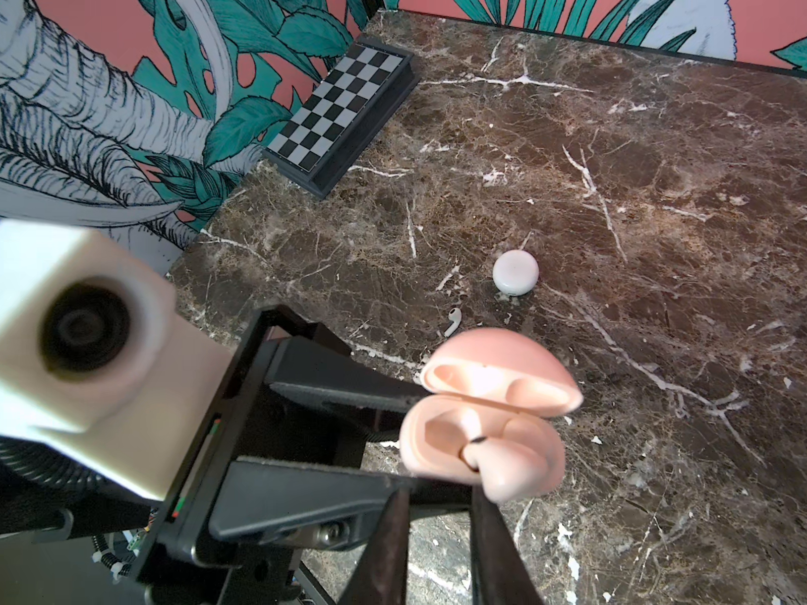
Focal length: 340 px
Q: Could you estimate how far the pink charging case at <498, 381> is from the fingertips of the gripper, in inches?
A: About 1.5 inches
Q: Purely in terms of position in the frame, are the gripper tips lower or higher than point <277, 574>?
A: Higher
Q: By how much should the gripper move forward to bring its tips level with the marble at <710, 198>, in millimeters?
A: About 310 millimeters
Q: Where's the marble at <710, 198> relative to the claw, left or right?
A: Right
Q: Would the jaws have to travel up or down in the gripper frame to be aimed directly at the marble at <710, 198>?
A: Up
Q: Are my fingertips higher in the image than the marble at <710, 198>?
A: No
